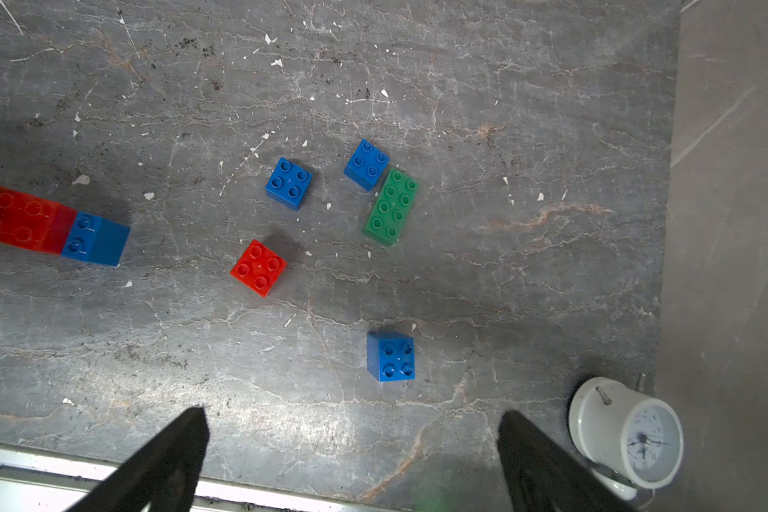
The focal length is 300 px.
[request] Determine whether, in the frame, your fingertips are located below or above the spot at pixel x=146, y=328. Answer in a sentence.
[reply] The fingertips appear below the spot at pixel x=146, y=328 in the frame.
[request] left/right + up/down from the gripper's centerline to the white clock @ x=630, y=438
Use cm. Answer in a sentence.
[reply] It needs 25.0 cm right and 17.7 cm down.
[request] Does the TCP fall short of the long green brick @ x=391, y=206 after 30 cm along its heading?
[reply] No.
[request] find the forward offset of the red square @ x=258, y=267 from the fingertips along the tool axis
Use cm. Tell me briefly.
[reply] About 14.3 cm along the axis.
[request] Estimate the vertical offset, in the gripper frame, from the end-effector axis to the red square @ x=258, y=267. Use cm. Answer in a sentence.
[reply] Shift 2.7 cm down.
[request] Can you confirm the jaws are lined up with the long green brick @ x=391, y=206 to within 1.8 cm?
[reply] No.
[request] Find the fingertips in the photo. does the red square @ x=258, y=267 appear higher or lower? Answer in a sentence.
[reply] The red square @ x=258, y=267 is higher in the photo.
